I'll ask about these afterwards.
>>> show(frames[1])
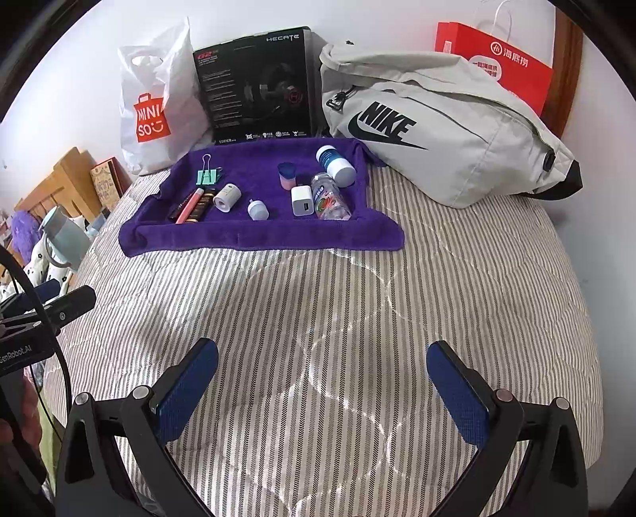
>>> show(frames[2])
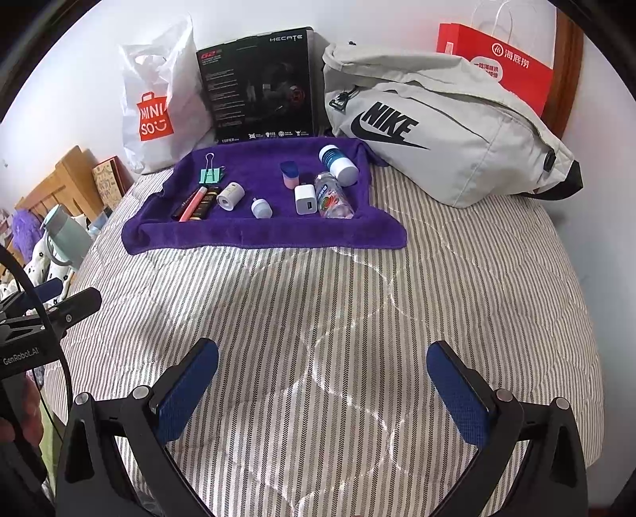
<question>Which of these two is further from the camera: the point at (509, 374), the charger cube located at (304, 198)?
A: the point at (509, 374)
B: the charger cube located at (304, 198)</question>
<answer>B: the charger cube located at (304, 198)</answer>
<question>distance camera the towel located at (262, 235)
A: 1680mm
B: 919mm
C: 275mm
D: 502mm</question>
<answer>C: 275mm</answer>
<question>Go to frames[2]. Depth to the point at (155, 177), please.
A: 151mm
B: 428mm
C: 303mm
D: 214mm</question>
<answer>B: 428mm</answer>
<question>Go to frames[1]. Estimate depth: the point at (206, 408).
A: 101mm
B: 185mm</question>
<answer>B: 185mm</answer>
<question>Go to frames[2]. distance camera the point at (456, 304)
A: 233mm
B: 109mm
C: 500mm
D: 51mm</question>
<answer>A: 233mm</answer>
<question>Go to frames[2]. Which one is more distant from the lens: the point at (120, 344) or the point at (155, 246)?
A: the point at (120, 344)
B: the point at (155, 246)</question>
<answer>B: the point at (155, 246)</answer>
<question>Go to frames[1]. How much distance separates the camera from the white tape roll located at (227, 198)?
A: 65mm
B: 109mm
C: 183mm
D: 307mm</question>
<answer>D: 307mm</answer>
